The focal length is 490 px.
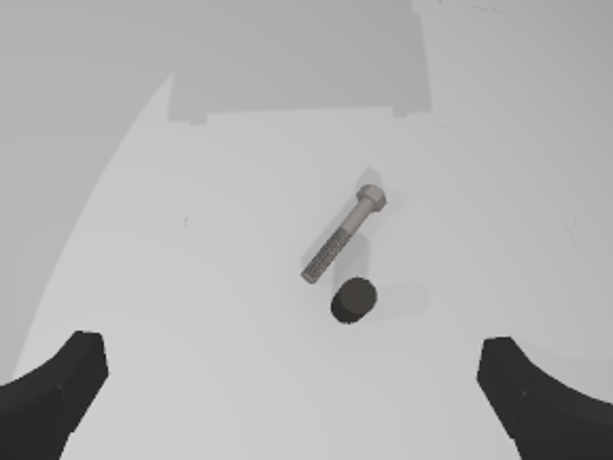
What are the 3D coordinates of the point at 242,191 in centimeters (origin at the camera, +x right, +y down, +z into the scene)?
(-3.1, -1.8, 23.4)

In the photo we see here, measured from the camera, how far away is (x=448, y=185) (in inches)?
9.81

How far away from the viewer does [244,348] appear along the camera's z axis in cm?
20.7

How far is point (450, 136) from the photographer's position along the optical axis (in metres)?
0.26

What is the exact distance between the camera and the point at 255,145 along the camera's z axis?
0.24 m

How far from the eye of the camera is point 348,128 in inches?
10.02

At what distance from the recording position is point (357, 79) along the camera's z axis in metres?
0.27

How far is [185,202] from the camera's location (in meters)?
0.23

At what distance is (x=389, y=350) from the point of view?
0.21 m

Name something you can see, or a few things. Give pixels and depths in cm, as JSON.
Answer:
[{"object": "cap", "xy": [353, 299], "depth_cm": 19.7}, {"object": "bolt", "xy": [346, 232], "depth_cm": 22.2}]
